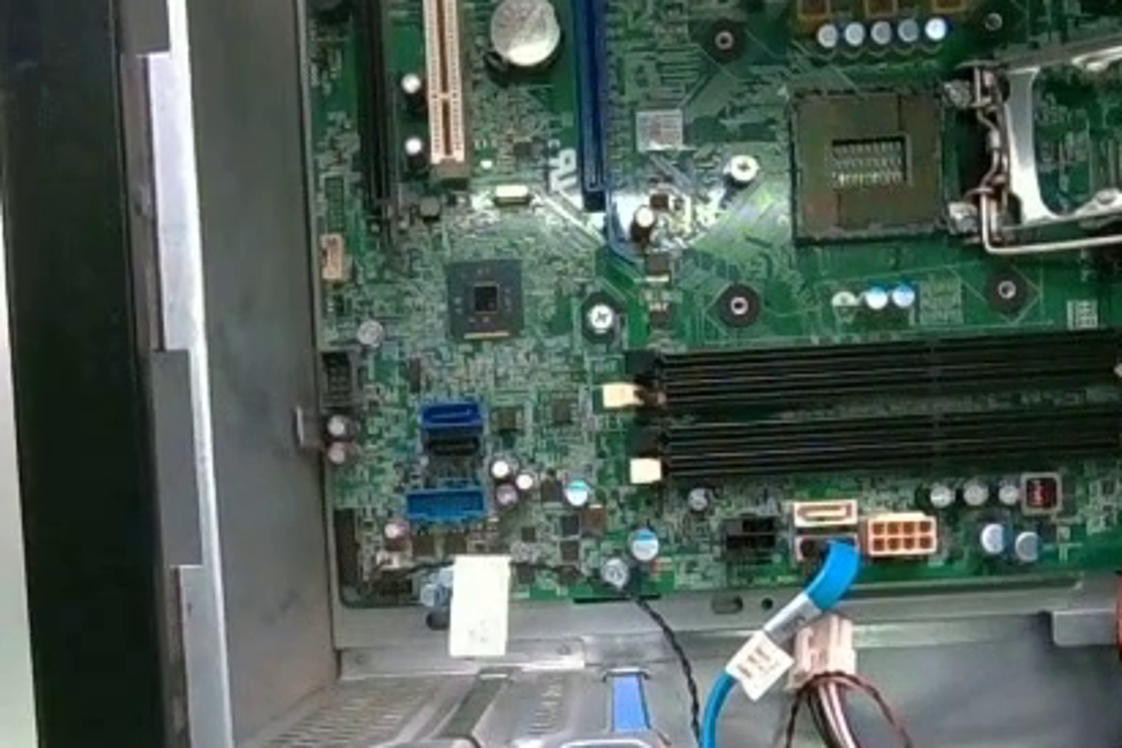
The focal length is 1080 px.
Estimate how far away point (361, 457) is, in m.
0.31
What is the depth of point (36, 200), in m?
0.15
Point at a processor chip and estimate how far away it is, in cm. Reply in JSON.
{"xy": [869, 151], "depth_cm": 30.1}
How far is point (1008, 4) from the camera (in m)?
0.30
